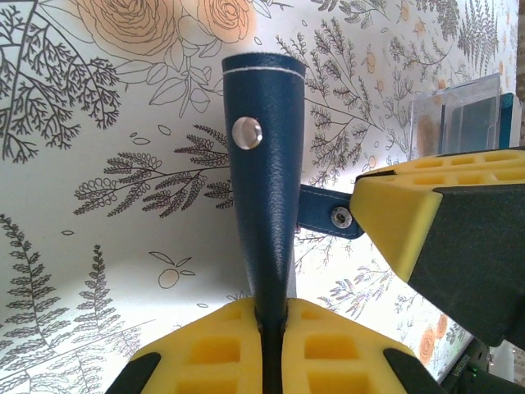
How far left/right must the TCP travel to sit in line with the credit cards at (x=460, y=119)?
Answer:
5.9 inches to the right
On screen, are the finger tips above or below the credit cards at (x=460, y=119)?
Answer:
below
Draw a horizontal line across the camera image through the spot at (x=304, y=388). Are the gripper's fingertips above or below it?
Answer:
above
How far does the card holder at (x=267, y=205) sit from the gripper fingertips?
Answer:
1.6 inches
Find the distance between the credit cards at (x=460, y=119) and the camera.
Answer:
9.7 inches
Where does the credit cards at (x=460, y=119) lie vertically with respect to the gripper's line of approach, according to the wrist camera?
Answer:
0.7 inches up
